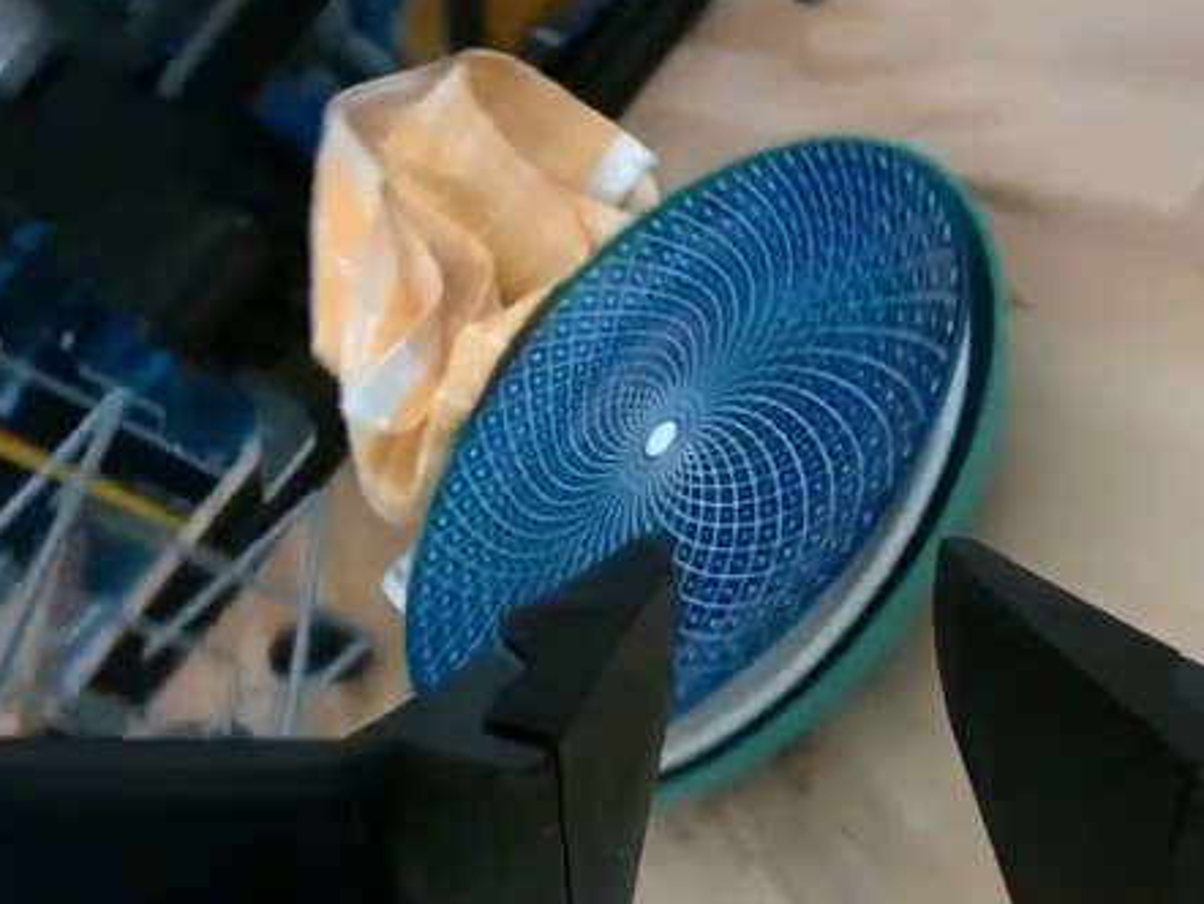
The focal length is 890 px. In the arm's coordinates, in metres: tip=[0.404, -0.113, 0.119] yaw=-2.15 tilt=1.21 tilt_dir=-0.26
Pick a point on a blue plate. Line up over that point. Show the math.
Blue plate: at (717, 420)
Spot straight below the gripper: (1134, 832)
Error right in the picture ≈ -0.079 m
Error up in the picture ≈ 0.139 m
Picture right, in the arm's axes = (cos(yaw), sin(yaw)) = (cos(-2.15), sin(-2.15)) = (-0.547, -0.837)
Picture up, in the arm's axes = (-sin(yaw), cos(yaw)) = (0.837, -0.547)
Move = error right × picture right + error up × picture up = -0.079 × (-0.547, -0.837) + 0.139 × (0.837, -0.547) = (0.160, -0.010) m
New position = tip + move = (0.404, -0.113) + (0.160, -0.010) = (0.564, -0.123) m
Length of the move = √(0.160² + (-0.010)²) = 0.160 m
Lined up already (within 0.02 m)? 0.160 ≥ 0.02, so no
